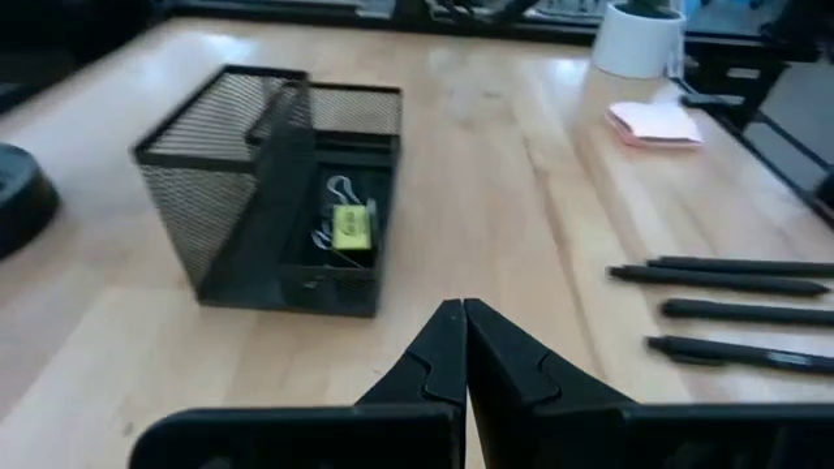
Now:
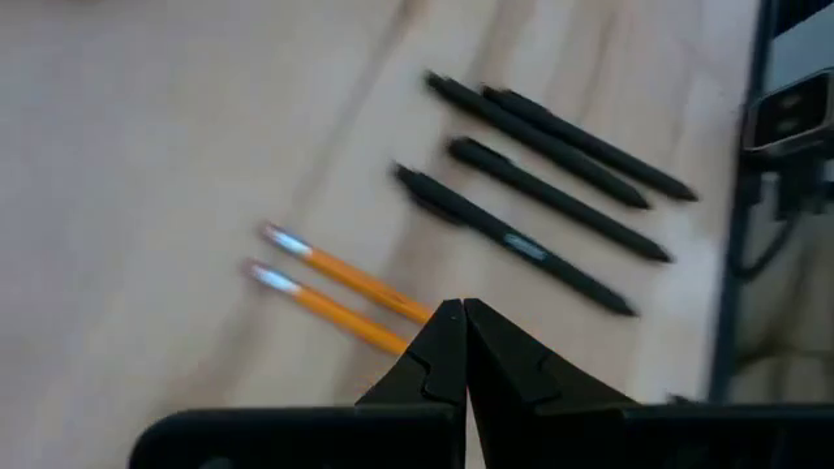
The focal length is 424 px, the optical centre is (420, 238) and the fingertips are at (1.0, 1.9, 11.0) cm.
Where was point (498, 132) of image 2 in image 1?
[679, 286]
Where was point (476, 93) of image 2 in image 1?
[645, 266]
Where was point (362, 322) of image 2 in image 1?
out of view
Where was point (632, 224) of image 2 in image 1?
[827, 307]
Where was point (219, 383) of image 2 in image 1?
out of view
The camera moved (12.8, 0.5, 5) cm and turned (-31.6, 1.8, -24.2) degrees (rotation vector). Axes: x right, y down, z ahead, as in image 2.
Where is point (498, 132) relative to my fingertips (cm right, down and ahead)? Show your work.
Same point in image 1: (679, 286)
Lens distortion: small
Corrected for the turn = (679, 286) rotated by (31.6, -1.8, 24.2) degrees = (674, 155)
Parallax in x = 674 - 498 = 176 px
Pixels from centre = 674 - 420 = 254 px
Depth = (focal length * move right - pixels from centre * move ahead) / parallax = (424 * 12.8 - 254 * 5) / 176 = (5427.2 - 1270) / 176 = 4157.2 / 176 = 23.6 cm
Right of the camera = (x - centre x) * depth / focal length = (498 - 420) * 23.6 / 424 = 4.3 cm
Down from the camera = (y - centre y) * depth / focal length = (132 - 238) * 23.6 / 424 = -5.9 cm
Offset = (right, down, depth) - fingertips = (4.3, -5.9, 23.6) - (1.0, 1.9, 11.0) = (3.3, -7.8, 12.6) cm
Would closing now pinch that exact spot? no
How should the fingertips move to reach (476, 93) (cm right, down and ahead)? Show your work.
Same point in image 1: (645, 266)
Lens distortion: small
Corrected for the turn = (645, 266) rotated by (31.6, -1.8, 24.2) degrees = (659, 123)
Parallax in x = 659 - 476 = 183 px
Pixels from centre = 659 - 420 = 239 px
Depth = (focal length * move right - pixels from centre * move ahead) / parallax = (424 * 12.8 - 239 * 5) / 183 = (5427.2 - 1195) / 183 = 4232.2 / 183 = 23.1 cm
Right of the camera = (x - centre x) * depth / focal length = (476 - 420) * 23.1 / 424 = 3.1 cm
Down from the camera = (y - centre y) * depth / focal length = (93 - 238) * 23.1 / 424 = -7.9 cm
Offset = (right, down, depth) - fingertips = (3.1, -7.9, 23.1) - (1.0, 1.9, 11.0) = (2.1, -9.8, 12.1) cm
Would closing now pinch that exact spot? no
